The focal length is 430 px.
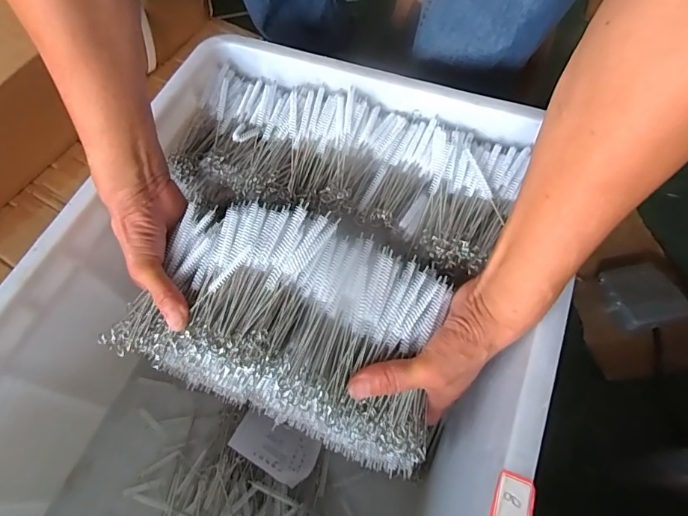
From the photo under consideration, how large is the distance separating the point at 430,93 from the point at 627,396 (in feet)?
1.450

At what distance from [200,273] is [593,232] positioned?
29.4 centimetres

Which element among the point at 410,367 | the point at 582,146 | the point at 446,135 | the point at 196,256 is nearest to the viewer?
the point at 582,146

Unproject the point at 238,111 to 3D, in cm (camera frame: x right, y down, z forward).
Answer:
(-11.7, -16.2, 45.9)

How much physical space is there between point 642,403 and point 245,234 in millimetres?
515

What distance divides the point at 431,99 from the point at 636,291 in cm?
36.0

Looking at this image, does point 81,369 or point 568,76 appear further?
point 81,369

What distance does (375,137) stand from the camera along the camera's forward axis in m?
0.435

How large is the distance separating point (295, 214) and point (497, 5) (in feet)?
1.044

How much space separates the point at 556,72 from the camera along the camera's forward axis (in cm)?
67.3

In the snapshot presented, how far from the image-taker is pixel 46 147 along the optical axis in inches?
19.14

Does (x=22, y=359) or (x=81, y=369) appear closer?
(x=22, y=359)

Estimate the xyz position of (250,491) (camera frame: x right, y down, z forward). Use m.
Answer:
(-0.104, 0.255, 0.459)

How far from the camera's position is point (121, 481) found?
1.590 feet

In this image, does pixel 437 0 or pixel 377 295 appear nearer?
pixel 377 295

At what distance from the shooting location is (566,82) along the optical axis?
0.263 m

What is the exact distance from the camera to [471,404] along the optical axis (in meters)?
0.404

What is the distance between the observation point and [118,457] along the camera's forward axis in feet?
1.624

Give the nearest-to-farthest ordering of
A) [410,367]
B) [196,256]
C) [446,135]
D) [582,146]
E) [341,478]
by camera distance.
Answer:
[582,146]
[410,367]
[196,256]
[446,135]
[341,478]

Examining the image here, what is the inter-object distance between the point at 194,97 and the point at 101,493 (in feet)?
1.533

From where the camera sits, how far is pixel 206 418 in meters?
0.507

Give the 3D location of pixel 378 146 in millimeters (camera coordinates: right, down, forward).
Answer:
(32, -112, 432)

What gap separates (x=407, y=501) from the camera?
0.472 meters
